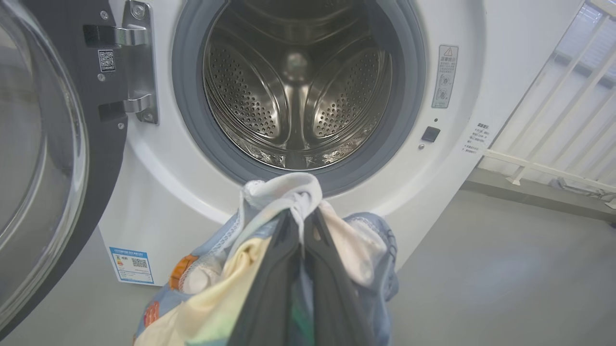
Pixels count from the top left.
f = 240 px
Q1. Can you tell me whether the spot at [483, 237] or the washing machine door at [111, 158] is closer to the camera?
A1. Closer: the washing machine door at [111, 158]

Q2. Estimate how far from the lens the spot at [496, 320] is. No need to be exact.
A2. It's about 62 cm away.

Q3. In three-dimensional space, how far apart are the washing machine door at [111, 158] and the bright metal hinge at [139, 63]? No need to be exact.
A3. I'd say 11 cm.

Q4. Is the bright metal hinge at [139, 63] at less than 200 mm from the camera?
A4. no

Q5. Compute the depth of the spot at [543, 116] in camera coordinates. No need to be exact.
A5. 119 cm.

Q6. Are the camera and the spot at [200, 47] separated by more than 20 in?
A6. no

